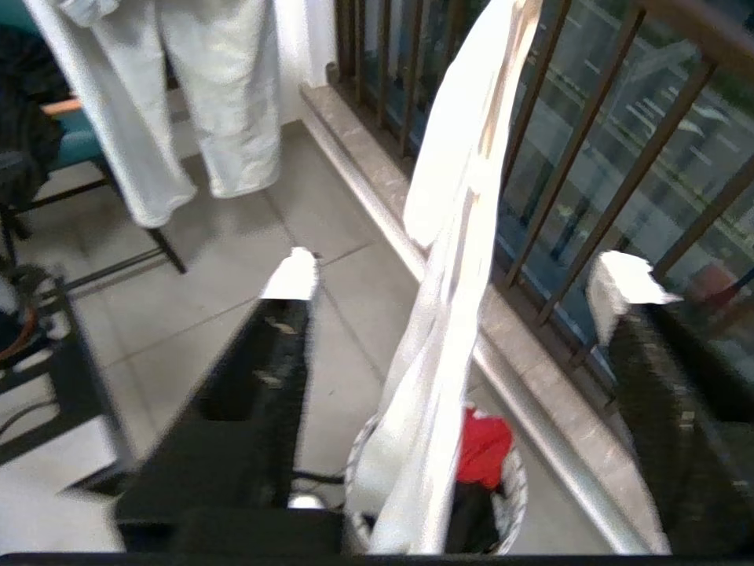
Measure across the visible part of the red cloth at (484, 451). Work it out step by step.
Actual span ≈ 13.4 cm
Edge pixels: (480, 483), (490, 417)
Span in pixels = sqrt((490 - 480)^2 + (483 - 417)^2) = 67 px
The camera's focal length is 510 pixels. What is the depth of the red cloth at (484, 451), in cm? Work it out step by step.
Depth = focal length * actual span / span in pixels = 510 * 13.4 / 67 = 102.0 cm
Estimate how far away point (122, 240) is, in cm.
163.1
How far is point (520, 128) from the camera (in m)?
0.995
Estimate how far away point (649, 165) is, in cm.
77.2
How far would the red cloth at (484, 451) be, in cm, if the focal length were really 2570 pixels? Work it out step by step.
Depth = focal length * actual span / span in pixels = 2570 * 13.4 / 67 = 514.0 cm
